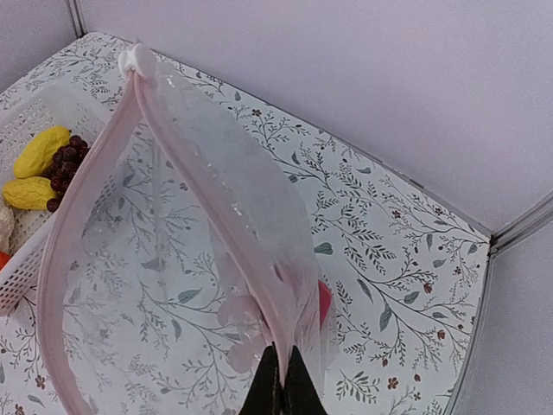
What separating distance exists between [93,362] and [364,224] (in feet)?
1.369

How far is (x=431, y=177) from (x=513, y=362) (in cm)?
34.1

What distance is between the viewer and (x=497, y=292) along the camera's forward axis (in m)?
0.406

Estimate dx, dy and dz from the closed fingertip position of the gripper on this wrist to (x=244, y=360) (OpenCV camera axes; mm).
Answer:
(-40, 128, 217)

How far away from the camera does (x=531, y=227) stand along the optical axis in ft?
1.269

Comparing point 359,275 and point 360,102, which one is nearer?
point 359,275

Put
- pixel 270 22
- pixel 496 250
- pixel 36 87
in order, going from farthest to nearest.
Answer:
1. pixel 36 87
2. pixel 496 250
3. pixel 270 22

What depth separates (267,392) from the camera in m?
0.065

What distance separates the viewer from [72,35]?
0.628 m

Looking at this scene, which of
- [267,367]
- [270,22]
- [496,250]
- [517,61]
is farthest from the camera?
[496,250]

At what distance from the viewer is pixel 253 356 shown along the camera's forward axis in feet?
1.030

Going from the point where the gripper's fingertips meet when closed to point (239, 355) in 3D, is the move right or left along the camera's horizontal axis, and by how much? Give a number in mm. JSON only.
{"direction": "left", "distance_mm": 46}

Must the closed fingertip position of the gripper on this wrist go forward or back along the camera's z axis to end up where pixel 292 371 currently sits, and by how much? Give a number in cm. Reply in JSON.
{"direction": "back", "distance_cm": 2.0}

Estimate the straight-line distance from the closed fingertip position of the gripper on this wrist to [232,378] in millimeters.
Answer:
257

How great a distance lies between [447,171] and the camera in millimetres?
449

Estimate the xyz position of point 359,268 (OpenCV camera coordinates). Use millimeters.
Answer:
(112, 86, 389)

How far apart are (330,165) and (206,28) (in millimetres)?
348

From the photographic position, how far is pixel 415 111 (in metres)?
0.405

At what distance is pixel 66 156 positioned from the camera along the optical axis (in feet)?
1.091

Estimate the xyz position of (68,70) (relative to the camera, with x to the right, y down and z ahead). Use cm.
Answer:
(-49.7, -32.2, 52.8)

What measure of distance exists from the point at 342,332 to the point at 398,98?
34.6cm

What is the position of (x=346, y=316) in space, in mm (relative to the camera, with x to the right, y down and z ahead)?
(89, 143, 353)

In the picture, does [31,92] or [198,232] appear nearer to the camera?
[198,232]

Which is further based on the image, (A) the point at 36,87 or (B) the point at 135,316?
(A) the point at 36,87

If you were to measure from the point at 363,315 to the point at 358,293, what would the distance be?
0.030 meters

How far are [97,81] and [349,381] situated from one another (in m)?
0.706

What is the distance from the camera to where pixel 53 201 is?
1.052 feet
